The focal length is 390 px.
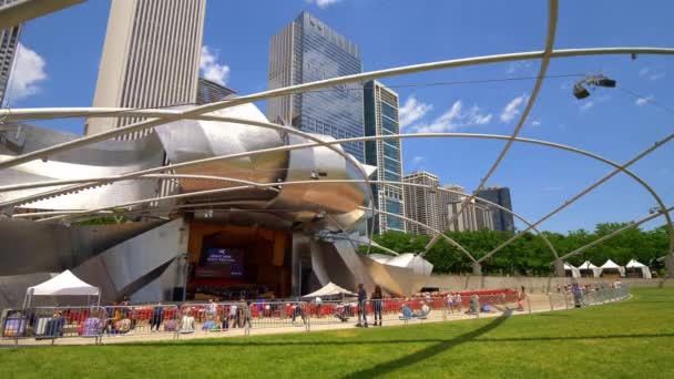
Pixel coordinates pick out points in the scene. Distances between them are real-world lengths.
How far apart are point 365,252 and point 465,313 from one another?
44.2 meters

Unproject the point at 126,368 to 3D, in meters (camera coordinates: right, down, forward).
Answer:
(-4.05, 3.45, 7.43)

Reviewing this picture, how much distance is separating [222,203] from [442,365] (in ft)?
78.9

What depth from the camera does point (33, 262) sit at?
75.7ft

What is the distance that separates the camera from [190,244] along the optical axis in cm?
3434

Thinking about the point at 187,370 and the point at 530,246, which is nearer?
the point at 187,370

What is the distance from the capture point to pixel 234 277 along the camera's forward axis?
1501 inches

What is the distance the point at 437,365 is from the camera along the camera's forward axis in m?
7.11

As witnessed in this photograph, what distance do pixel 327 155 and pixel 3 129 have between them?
19.0 meters

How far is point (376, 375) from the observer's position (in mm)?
6477

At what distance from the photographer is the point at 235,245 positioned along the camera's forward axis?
135 feet

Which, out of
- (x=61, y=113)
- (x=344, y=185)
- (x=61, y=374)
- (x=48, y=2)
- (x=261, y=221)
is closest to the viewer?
(x=48, y=2)

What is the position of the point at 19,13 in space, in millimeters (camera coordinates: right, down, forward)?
(-3603, -1993, 4375)

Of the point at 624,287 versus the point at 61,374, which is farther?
the point at 624,287

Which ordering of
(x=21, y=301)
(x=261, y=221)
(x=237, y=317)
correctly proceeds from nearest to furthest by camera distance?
(x=237, y=317)
(x=21, y=301)
(x=261, y=221)

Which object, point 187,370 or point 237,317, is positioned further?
point 237,317

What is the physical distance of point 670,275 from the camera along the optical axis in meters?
45.5

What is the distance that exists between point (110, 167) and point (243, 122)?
58.2ft

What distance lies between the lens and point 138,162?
27.7m

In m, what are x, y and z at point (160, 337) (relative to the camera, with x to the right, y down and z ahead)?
(-5.71, 4.78, 12.45)

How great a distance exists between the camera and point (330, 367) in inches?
280

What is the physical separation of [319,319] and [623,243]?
72.4 meters

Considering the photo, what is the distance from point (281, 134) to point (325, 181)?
179 inches
